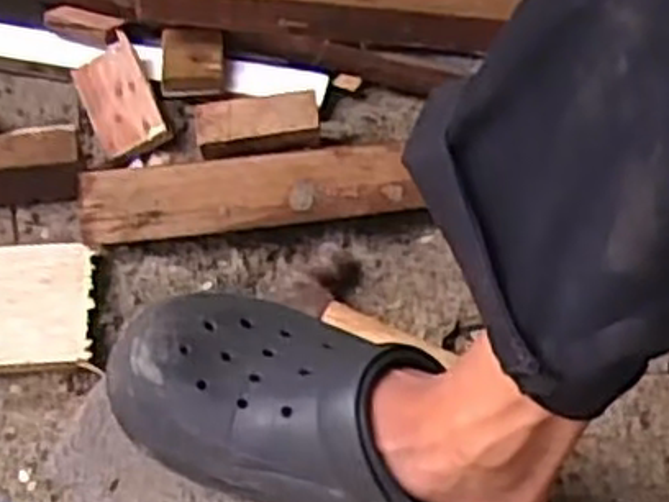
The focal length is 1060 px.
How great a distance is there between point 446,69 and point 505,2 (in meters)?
0.069

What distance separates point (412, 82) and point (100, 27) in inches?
10.47

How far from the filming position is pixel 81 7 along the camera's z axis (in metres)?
0.896

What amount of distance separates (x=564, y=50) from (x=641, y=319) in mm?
119

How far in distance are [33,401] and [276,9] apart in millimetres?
350

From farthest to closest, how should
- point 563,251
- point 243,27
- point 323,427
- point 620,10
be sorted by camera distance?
point 243,27 > point 323,427 > point 563,251 > point 620,10

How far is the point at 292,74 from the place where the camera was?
894 millimetres

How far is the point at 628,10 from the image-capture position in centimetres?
40.1

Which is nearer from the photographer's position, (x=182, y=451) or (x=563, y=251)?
(x=563, y=251)

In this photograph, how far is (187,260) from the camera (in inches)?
32.42

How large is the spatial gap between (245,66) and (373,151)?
0.512ft

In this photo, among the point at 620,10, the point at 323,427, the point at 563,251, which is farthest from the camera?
the point at 323,427

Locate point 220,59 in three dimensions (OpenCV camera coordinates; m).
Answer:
(-0.093, -0.156, 0.866)

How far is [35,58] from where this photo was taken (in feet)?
2.947

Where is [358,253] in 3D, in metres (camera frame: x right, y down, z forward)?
(0.019, 0.002, 0.842)

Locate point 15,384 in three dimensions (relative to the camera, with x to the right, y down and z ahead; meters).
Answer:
(-0.236, 0.099, 0.776)

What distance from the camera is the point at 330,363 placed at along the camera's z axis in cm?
61.5

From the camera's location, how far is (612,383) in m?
0.496

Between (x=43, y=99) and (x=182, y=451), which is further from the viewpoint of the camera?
(x=43, y=99)

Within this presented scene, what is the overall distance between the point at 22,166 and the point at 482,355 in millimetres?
425

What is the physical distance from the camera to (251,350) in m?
0.615

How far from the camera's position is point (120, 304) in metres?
0.807
